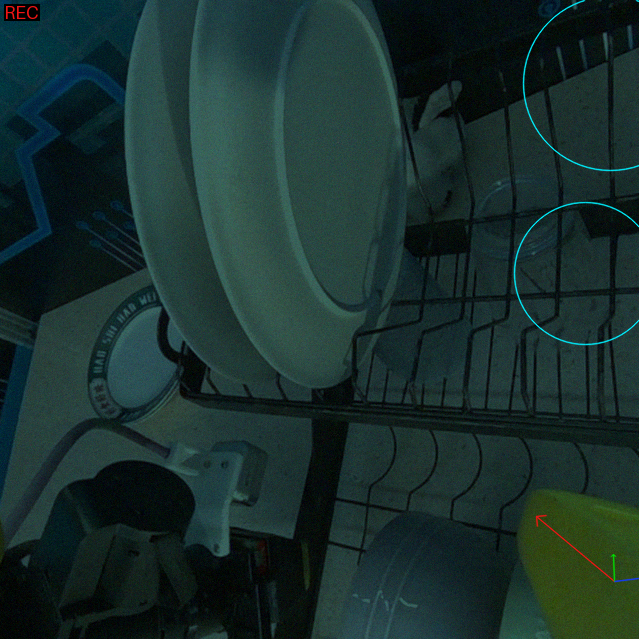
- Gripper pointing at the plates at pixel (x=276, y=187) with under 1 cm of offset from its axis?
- No.
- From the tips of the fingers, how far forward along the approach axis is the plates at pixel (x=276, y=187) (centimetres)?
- Around 12.7 cm to go.
